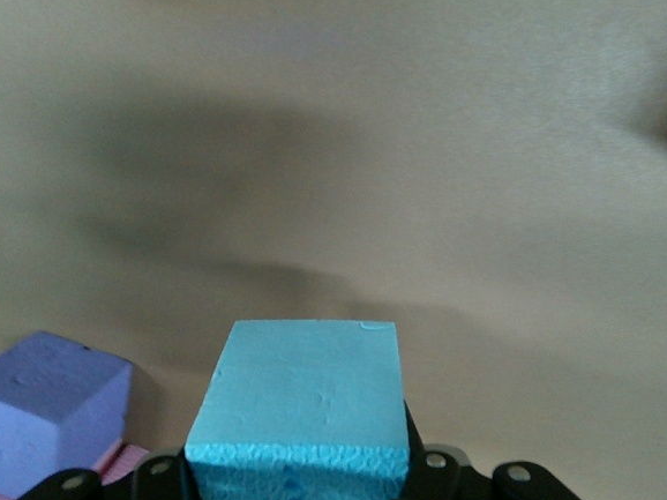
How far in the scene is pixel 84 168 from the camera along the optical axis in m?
0.236

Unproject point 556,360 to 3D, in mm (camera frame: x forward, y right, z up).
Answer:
(231, 117, -58)

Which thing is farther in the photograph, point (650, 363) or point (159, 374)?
point (159, 374)

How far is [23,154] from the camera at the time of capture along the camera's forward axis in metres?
0.239

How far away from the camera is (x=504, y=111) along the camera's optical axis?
0.200 m

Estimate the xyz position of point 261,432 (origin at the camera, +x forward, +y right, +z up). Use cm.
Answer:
(11.3, -1.8, -4.7)

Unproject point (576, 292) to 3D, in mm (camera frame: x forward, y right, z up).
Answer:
(219, 121, -21)

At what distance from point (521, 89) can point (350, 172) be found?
8.5 cm

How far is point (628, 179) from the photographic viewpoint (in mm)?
201

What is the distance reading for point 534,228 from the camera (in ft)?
0.698

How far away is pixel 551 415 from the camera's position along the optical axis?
0.240 metres

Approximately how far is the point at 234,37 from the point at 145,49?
0.146ft

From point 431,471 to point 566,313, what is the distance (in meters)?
0.150

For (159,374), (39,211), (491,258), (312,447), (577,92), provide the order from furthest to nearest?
(159,374)
(39,211)
(491,258)
(577,92)
(312,447)

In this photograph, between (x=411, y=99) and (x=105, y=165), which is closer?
(x=411, y=99)

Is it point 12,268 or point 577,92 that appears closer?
point 577,92

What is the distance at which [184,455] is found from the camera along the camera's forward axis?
119 millimetres

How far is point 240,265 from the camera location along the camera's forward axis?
24.0 cm

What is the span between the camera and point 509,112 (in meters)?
0.200

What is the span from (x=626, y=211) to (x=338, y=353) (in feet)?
0.514

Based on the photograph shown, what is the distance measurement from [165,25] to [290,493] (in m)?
0.204

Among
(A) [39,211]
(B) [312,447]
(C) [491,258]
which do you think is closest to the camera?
(B) [312,447]

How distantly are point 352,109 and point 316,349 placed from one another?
117 millimetres
